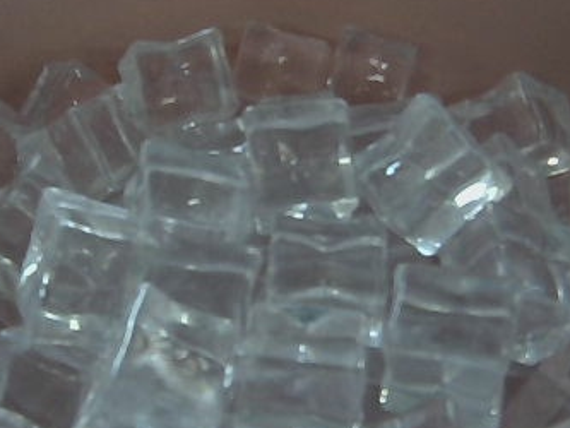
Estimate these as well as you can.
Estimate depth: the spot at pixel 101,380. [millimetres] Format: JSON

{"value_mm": 149}

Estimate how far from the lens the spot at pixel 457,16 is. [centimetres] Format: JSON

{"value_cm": 20.7}

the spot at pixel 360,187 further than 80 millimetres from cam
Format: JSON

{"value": true}

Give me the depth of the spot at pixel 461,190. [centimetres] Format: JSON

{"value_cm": 17.5}

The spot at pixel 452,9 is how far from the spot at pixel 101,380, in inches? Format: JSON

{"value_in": 5.0}

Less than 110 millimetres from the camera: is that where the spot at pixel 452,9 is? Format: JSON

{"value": false}

